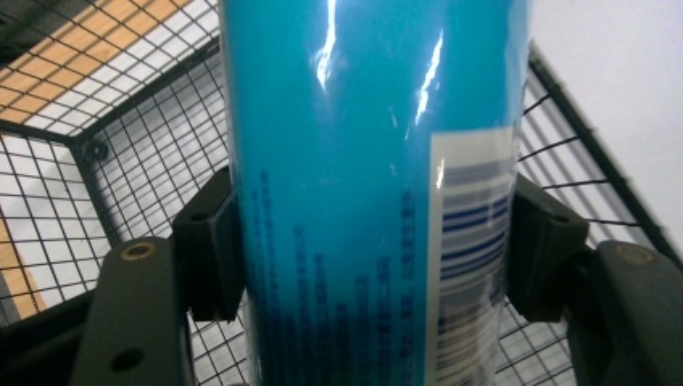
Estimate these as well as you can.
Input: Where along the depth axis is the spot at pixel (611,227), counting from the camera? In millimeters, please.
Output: 172 millimeters
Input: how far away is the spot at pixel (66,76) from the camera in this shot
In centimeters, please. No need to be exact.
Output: 22 centimeters
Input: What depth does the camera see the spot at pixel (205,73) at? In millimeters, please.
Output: 220 millimeters
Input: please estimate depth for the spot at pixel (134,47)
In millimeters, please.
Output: 216 millimeters
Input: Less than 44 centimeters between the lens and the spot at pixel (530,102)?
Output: yep
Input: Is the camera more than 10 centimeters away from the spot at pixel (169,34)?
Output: yep
